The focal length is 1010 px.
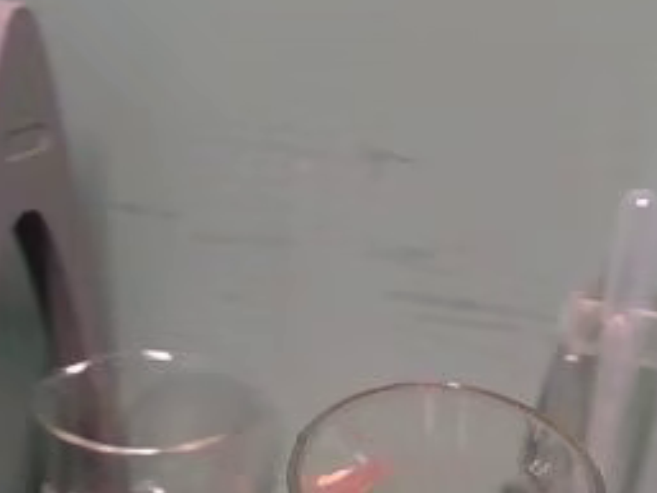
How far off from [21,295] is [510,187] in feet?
0.834

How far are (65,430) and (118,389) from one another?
3.7cm

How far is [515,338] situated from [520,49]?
0.123m

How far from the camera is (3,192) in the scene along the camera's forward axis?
0.384 meters

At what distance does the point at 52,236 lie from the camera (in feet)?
1.377

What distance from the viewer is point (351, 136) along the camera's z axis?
1.418ft

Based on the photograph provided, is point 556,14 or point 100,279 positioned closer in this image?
point 556,14

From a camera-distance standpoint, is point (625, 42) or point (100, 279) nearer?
point (625, 42)

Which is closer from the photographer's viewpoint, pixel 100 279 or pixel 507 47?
pixel 507 47

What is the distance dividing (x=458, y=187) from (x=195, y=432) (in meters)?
0.162

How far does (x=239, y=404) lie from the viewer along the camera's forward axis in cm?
44.3

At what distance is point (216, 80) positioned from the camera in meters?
0.448

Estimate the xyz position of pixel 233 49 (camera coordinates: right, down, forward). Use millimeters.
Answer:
(-41, -86, 441)

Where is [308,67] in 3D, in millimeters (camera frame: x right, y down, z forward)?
(-8, -77, 431)

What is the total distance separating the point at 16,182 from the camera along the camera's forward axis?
38.9 cm

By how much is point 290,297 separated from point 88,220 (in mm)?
108

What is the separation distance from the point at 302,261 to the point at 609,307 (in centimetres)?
14.2

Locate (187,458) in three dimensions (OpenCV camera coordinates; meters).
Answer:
(-0.053, 0.081, 0.391)

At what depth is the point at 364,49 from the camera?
1.375 feet

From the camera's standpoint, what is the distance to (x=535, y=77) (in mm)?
396

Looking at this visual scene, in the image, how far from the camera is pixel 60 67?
1.560 ft
